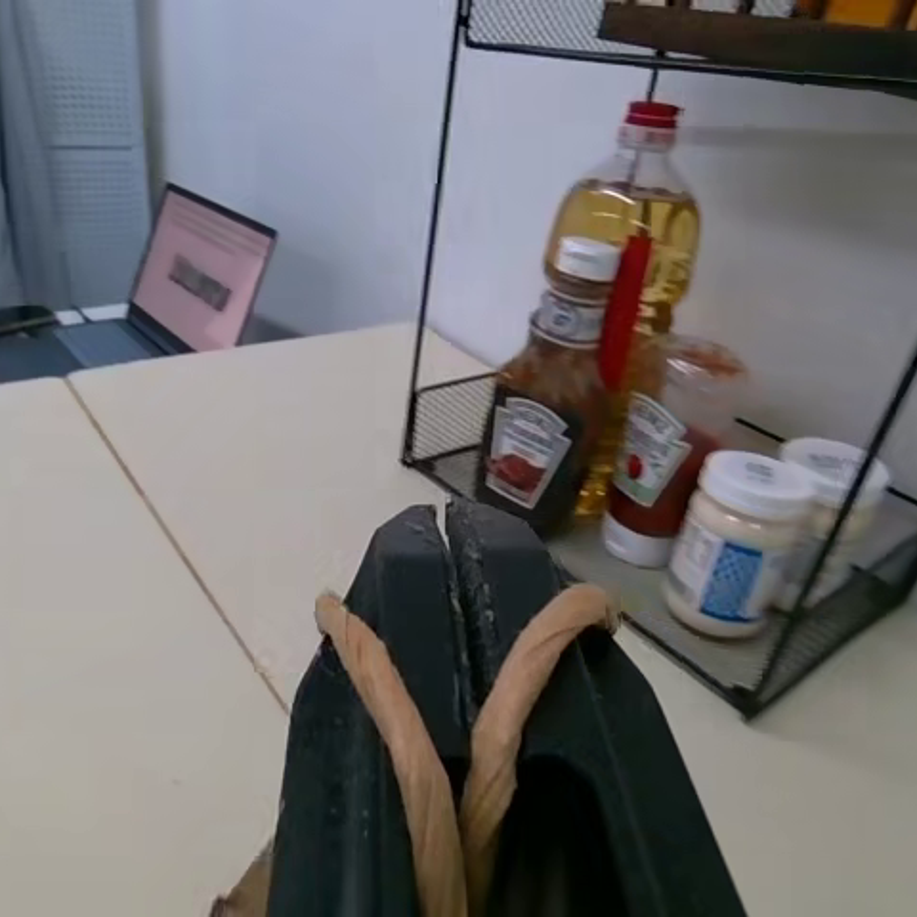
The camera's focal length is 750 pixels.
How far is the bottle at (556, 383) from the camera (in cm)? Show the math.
Actual size: about 7.1 cm
Endpoints: (500, 371), (604, 394)
Size in pixels = sqrt((604 - 500)^2 + (394 - 371)^2) = 107 px
Depth = focal length * actual size / size in pixels = 750 * 7.1 / 107 = 49.8 cm
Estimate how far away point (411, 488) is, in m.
0.588
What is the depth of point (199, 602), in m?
0.454
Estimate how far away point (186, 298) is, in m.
1.185
